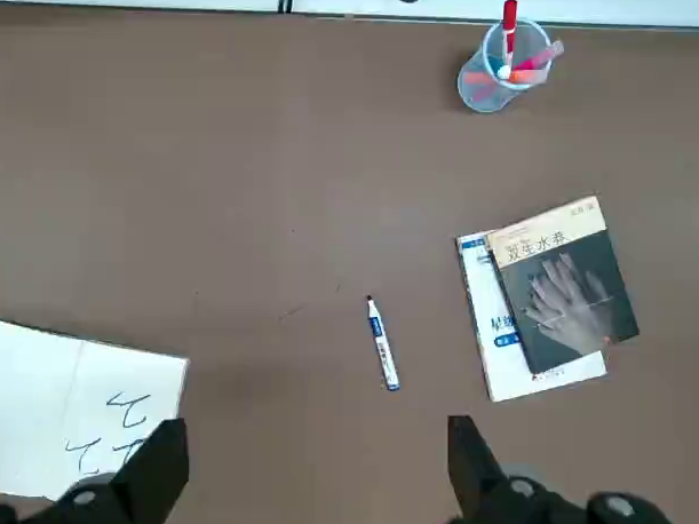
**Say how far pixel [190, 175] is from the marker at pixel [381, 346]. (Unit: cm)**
35.1 cm

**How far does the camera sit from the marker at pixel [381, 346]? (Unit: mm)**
612 mm

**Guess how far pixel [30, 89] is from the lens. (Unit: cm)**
58.6 cm

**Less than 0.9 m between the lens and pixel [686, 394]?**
yes

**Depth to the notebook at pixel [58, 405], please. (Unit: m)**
0.577 m

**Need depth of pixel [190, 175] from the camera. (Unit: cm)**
60.3 cm

